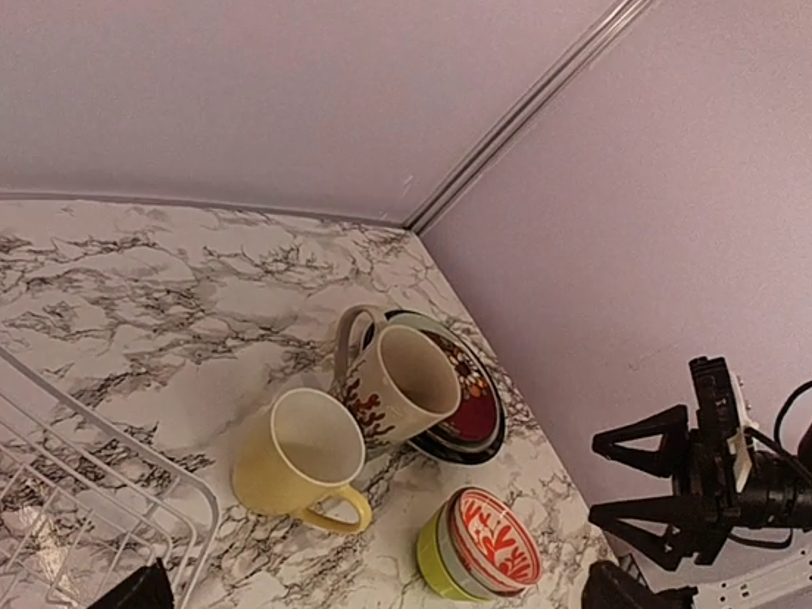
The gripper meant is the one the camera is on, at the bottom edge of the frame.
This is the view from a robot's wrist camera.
How far left/right must the TCP travel to sit in line with the beige mug @ (393, 411)?
Something like 1.6 cm right.
State the lateral offset of the red-patterned bowl @ (500, 536) with respect to the gripper tips.
Close to 13.3 cm right.
Looking at this frame, should the TCP go left to align with the yellow mug @ (294, 433)? (yes/no)
Yes
Along the line the hand is pointing, how far ahead of the fingertips does the yellow mug @ (294, 433) lie?
Approximately 27.3 cm.
What's the range from the camera to the lime-green bowl @ (431, 567)?
Estimated at 43.8 cm.
Robot, how far forward along the tool axis is the red-patterned bowl @ (500, 536) from your fingertips?
Looks like 29.0 cm.
Please say whether the lime-green bowl @ (431, 567) lies to the right of the robot's hand. (yes/no)
Yes
Along the line the hand is pointing, how far ahead of the fingertips does the beige mug @ (393, 411) lie?
Something like 27.3 cm.
